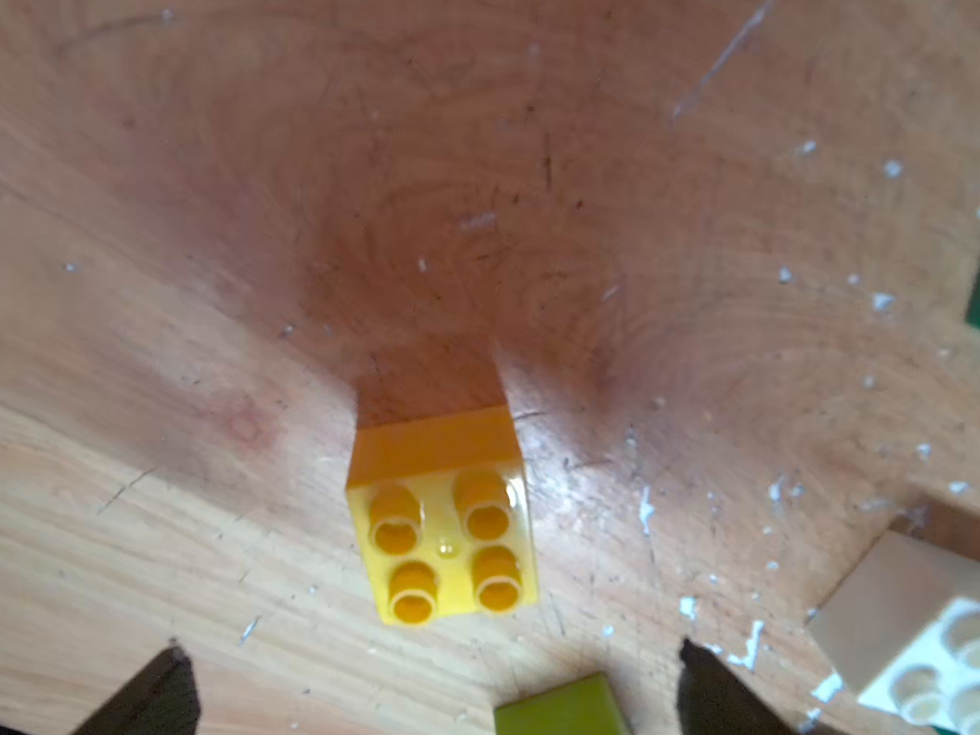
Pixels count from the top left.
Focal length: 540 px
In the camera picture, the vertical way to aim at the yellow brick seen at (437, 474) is up.
